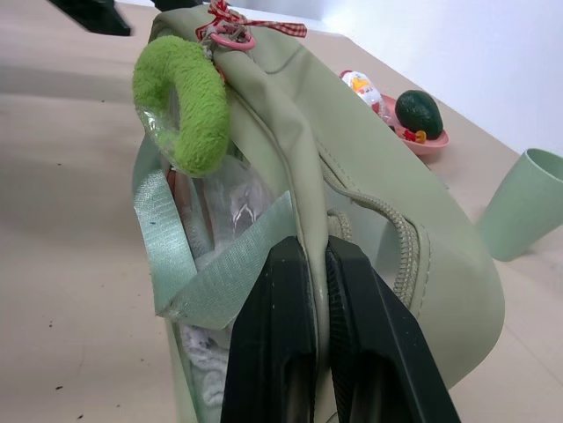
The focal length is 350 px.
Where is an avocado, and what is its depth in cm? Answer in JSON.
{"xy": [417, 112], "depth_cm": 53.3}
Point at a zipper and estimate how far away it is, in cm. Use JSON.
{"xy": [405, 281], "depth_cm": 9.3}
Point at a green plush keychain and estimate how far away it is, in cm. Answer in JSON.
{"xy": [174, 62], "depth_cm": 13.6}
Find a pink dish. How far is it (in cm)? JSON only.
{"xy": [433, 145], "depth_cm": 48.4}
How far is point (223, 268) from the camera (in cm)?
11.3
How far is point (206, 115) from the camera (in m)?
0.125
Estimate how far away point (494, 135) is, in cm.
66.1
